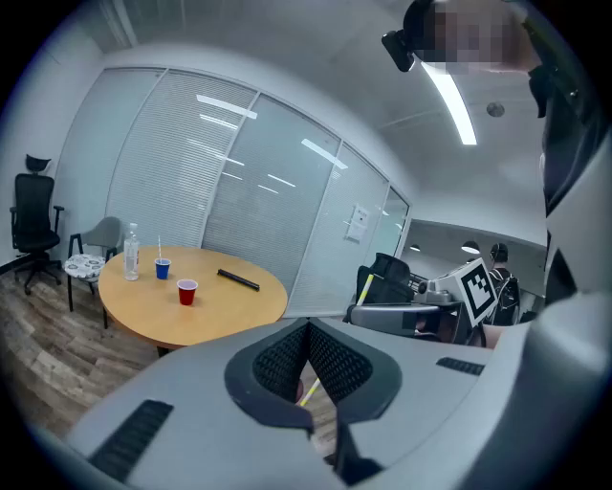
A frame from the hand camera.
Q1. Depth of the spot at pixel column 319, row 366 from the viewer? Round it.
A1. Approximately 8 cm

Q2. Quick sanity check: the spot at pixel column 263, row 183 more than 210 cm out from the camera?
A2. No

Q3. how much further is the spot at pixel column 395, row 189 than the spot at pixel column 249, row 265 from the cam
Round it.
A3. Approximately 110 cm

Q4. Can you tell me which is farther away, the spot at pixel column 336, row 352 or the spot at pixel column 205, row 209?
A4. The spot at pixel column 205, row 209

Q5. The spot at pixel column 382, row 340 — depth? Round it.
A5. Approximately 7 cm

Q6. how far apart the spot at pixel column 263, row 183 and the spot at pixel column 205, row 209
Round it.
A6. Approximately 61 cm

